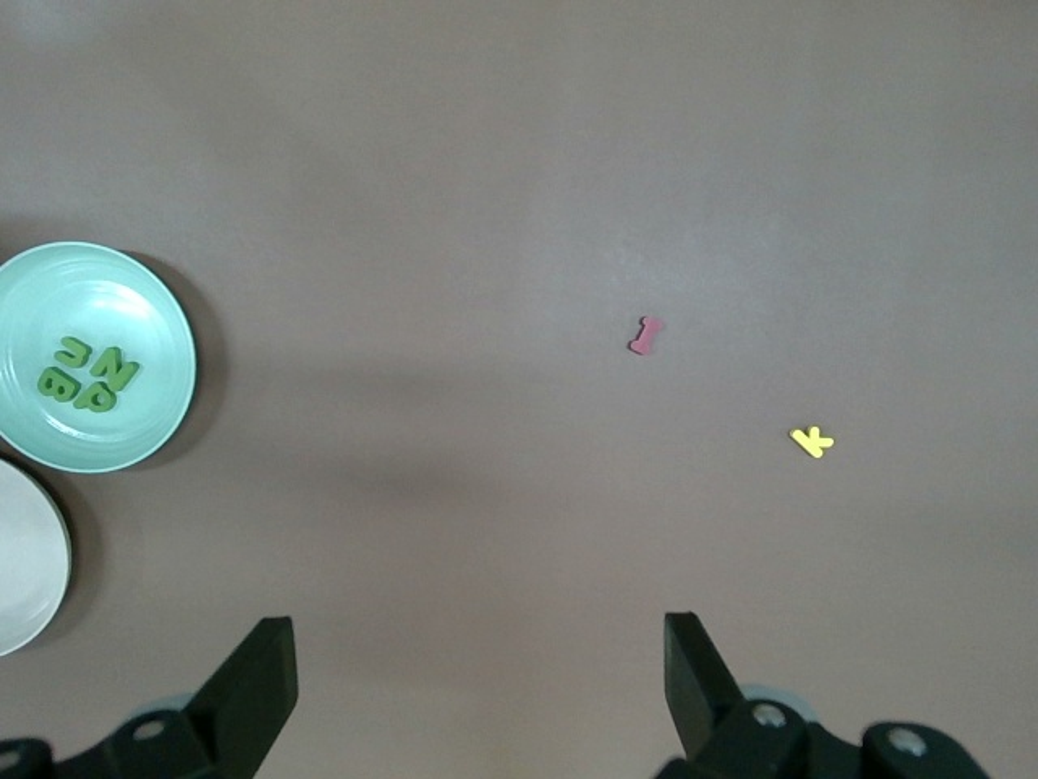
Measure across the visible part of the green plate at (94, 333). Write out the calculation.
Actual size ≈ 19.6 cm
Opposite edges: (98, 245), (98, 471)
Size in pixels = 471 - 245 = 226 px
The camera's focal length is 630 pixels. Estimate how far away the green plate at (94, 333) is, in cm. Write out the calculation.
Distance from the camera = focal length × actual size / size in pixels = 630 × 19.6 / 226 = 54.6 cm
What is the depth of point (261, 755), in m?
0.127
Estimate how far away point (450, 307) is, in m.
0.552
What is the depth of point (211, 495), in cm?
57.4
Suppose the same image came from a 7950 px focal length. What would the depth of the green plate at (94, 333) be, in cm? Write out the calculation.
Distance from the camera = focal length × actual size / size in pixels = 7950 × 19.6 / 226 = 689.5 cm
